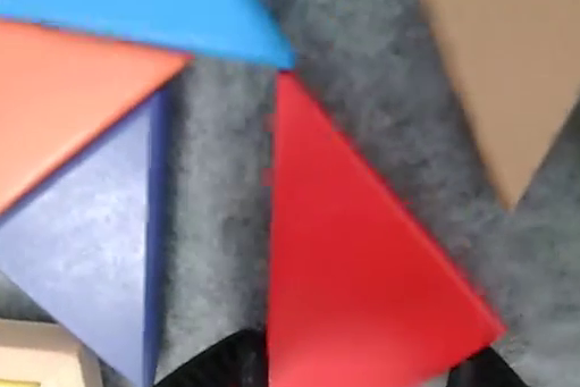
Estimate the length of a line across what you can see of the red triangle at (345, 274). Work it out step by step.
Actual span ≈ 3.8 cm
Endpoints: (270, 273), (462, 277)
Span in pixels = √((462 − 270)² + (277 − 273)²) = 192 px
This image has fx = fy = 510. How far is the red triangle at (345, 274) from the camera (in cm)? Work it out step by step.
Depth = focal length × actual span / span in pixels = 510 × 3.8 / 192 = 10.1 cm
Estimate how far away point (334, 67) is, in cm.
9.0
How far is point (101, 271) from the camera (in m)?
0.103
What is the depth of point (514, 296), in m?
0.109
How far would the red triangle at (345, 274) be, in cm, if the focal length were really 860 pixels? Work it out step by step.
Depth = focal length × actual span / span in pixels = 860 × 3.8 / 192 = 17.0 cm
